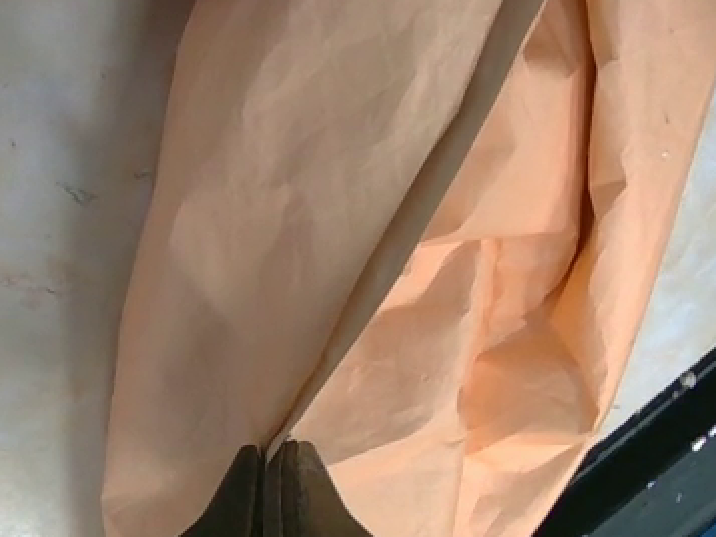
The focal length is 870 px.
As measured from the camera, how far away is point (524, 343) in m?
0.17

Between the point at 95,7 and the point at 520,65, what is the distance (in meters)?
0.06

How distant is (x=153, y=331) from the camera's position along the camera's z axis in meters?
0.14

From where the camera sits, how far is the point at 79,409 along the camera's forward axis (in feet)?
0.54

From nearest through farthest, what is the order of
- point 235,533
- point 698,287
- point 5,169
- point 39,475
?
point 235,533 < point 5,169 < point 39,475 < point 698,287

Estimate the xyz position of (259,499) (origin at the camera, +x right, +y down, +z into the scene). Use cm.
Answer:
(-1.3, 3.1, 11.4)

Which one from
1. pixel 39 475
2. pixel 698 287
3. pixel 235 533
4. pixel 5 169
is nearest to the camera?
pixel 235 533

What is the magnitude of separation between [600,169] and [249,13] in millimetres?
63

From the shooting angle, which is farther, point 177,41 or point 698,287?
point 698,287

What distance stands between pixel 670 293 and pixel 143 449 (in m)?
0.17

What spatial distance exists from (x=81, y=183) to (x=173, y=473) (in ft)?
0.17

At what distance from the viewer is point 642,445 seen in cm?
30.4

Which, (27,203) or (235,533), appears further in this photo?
(27,203)

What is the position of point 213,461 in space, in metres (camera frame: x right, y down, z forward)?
(-0.024, 0.032, 0.142)

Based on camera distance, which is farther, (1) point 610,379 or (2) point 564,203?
(1) point 610,379

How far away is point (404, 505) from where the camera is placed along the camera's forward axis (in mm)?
165

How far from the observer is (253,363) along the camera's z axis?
13.2 centimetres

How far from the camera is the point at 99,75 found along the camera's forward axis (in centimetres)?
13.6

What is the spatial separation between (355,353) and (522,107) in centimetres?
4.7

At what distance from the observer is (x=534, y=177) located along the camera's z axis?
143mm

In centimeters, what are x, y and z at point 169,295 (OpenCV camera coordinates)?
(-2.9, 0.4, 13.3)

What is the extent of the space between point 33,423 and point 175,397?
3.8 cm

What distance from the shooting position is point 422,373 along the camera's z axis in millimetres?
152
